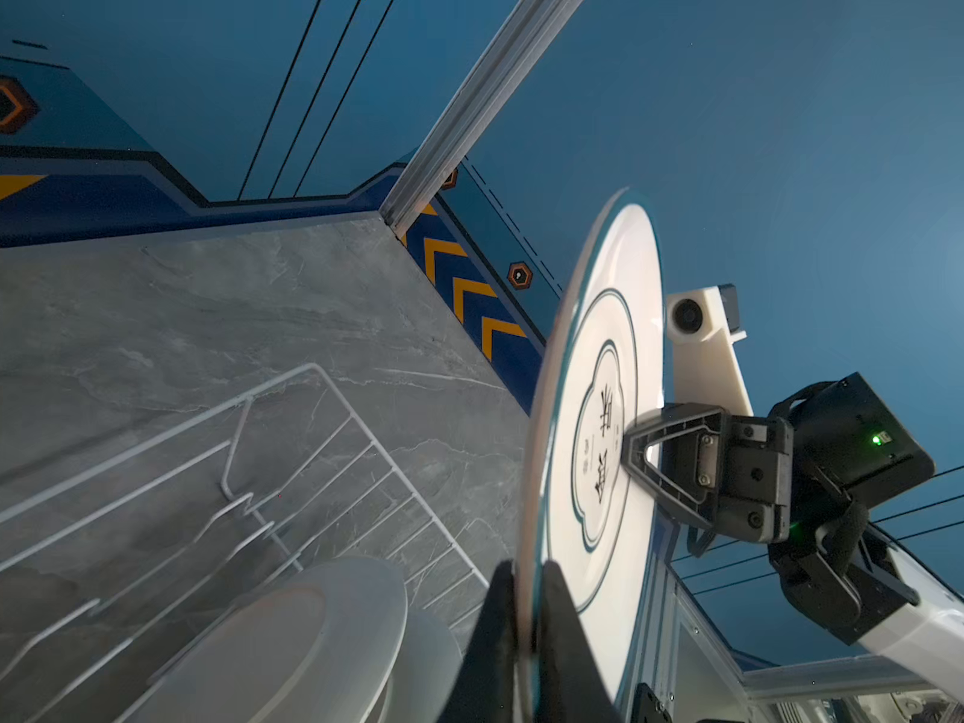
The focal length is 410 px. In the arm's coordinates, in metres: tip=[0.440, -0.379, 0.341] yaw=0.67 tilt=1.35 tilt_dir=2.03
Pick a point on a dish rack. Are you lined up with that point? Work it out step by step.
Dish rack: pixel (243, 508)
Where the gripper would land if lowered vertically: (237, 705)
Error right in the picture: about -0.020 m
Error up in the picture: about 0.131 m
Picture right, in the arm's axes = (cos(yaw), sin(yaw)) = (cos(0.67), sin(0.67)) = (0.784, 0.621)
Picture up, in the arm's axes = (-sin(yaw), cos(yaw)) = (-0.621, 0.784)
Move = error right * picture right + error up * picture up = -0.020 * (0.784, 0.621) + 0.131 * (-0.621, 0.784) = (-0.097, 0.090) m
Goal = tip + move = (0.440, -0.379) + (-0.097, 0.090) = (0.343, -0.289) m
Length of the move = sqrt((-0.097)^2 + 0.090^2) = 0.132 m
Lined up (within 0.02 m)? 0.132 >= 0.02, so no
